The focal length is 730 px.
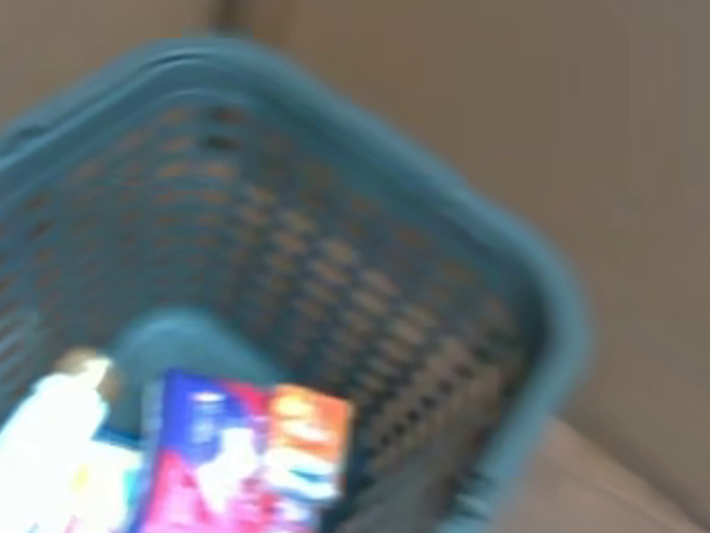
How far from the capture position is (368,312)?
50.0 cm

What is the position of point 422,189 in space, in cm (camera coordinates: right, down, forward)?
(3.8, -4.4, 42.1)

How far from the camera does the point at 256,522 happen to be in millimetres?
470

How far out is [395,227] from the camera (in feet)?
1.463

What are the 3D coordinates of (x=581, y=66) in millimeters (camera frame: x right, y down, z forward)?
(157, -139, 519)

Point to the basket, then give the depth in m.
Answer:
[348, 278], 0.495 m

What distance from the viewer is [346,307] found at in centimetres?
51.1

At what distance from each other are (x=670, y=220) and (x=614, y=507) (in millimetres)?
287

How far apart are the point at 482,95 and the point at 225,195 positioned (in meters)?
0.216

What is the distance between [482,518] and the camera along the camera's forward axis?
315 millimetres

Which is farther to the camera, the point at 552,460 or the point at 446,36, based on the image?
the point at 552,460

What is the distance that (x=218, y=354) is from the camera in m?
0.604

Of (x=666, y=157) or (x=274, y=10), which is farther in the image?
(x=274, y=10)

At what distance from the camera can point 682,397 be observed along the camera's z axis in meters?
0.626

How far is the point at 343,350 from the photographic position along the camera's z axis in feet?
1.777

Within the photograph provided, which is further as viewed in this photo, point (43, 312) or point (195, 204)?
point (195, 204)

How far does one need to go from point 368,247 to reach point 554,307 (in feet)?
0.425

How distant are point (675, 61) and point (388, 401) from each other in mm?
300
